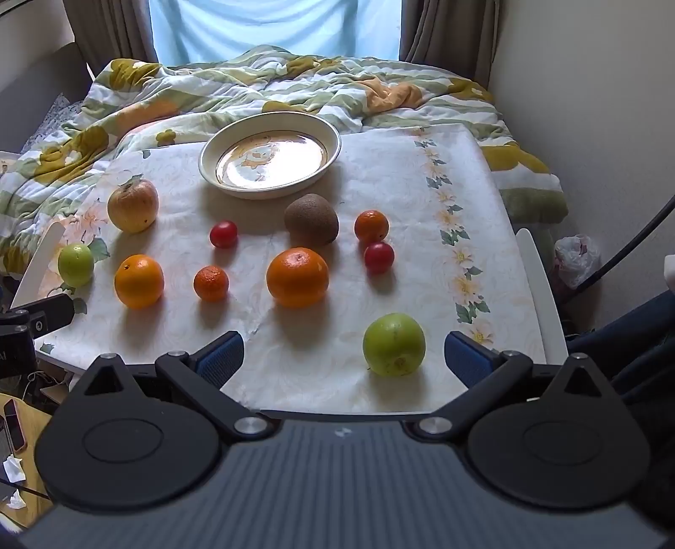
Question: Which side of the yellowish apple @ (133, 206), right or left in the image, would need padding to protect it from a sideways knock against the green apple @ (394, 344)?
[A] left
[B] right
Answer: B

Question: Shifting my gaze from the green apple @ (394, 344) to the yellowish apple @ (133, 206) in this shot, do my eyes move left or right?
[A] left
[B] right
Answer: A

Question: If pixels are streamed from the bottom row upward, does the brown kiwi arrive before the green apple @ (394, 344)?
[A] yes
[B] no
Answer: B

